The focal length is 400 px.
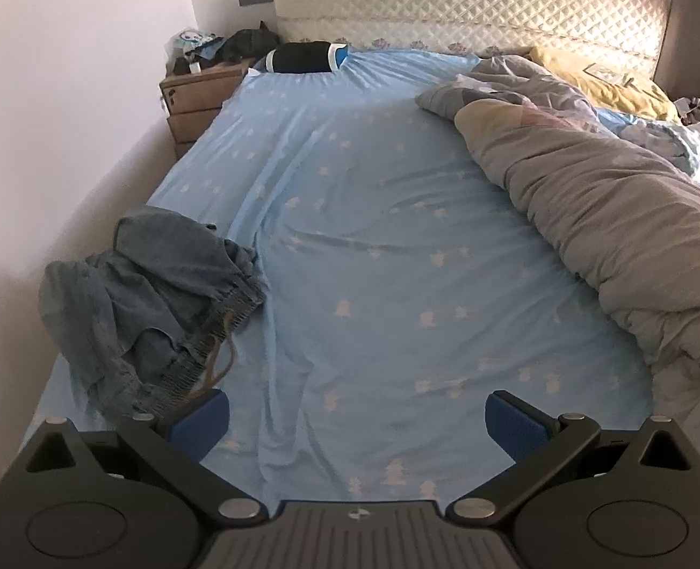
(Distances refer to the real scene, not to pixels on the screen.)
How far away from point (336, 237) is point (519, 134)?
0.39m

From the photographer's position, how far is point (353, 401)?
50.2cm

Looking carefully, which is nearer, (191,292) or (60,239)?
(191,292)

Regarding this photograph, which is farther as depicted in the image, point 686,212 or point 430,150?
point 430,150

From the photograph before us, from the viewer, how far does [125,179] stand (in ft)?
4.19

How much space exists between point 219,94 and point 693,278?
1.56 metres

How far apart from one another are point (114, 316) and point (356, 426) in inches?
15.87

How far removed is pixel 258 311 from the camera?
0.60 meters

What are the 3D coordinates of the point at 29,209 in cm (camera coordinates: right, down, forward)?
(-91.7, -23.0, 85.9)

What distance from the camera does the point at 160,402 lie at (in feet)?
1.66

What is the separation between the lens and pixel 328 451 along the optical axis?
46.1 cm

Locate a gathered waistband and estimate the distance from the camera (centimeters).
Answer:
(218, 331), 57.3 centimeters

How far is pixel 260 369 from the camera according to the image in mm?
544

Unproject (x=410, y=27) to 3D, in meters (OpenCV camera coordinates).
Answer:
(0.221, -0.995, 1.302)

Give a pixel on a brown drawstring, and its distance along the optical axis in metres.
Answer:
(232, 354), 0.550 metres

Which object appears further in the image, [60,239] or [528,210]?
[60,239]

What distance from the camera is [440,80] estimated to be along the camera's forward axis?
1.16 meters

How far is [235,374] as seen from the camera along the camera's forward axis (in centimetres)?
53.8

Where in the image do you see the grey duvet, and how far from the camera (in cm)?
(632,223), 47.5 cm

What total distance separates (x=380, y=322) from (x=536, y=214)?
0.35 meters
